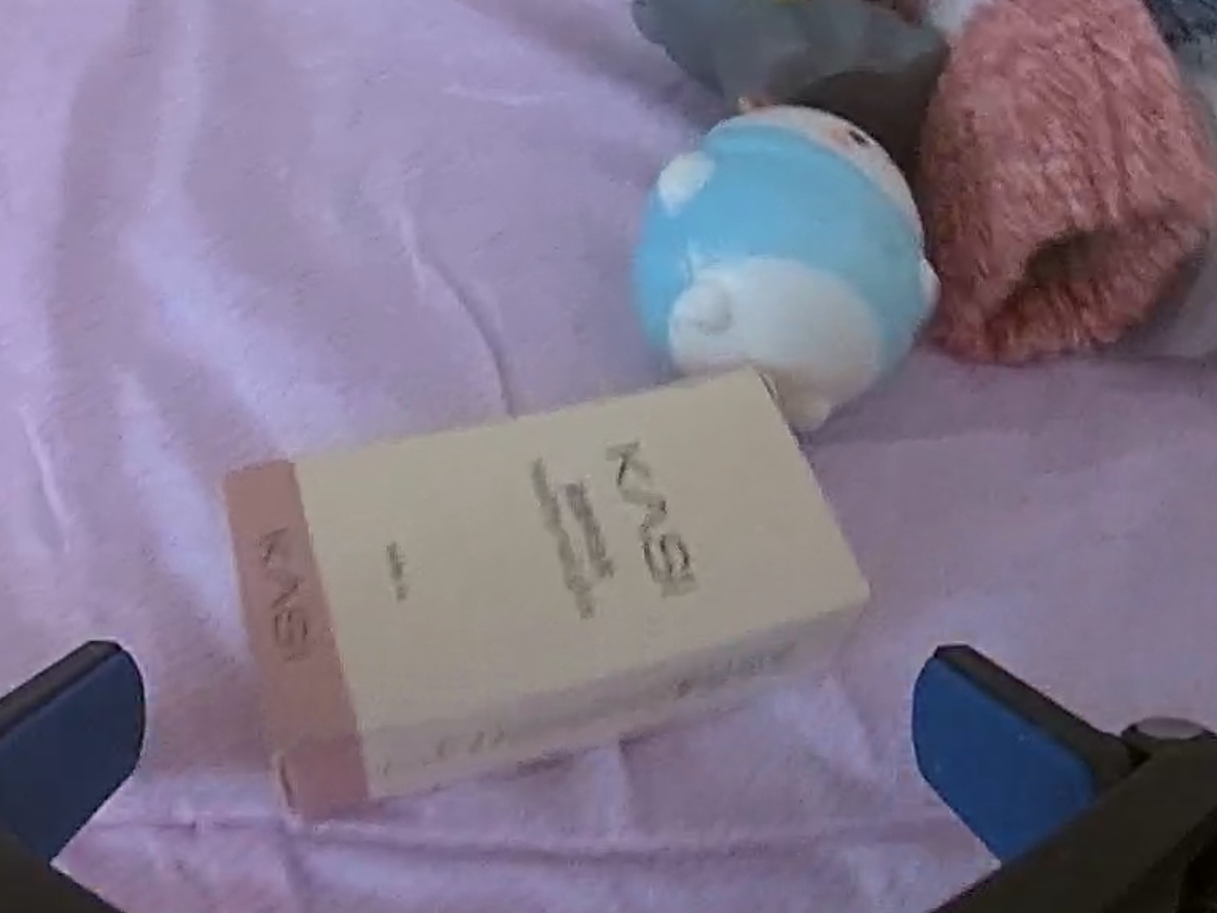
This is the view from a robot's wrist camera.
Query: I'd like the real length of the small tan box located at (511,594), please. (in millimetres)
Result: 75
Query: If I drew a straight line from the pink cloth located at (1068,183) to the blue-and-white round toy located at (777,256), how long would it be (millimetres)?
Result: 50
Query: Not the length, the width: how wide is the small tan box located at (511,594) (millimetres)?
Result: 43
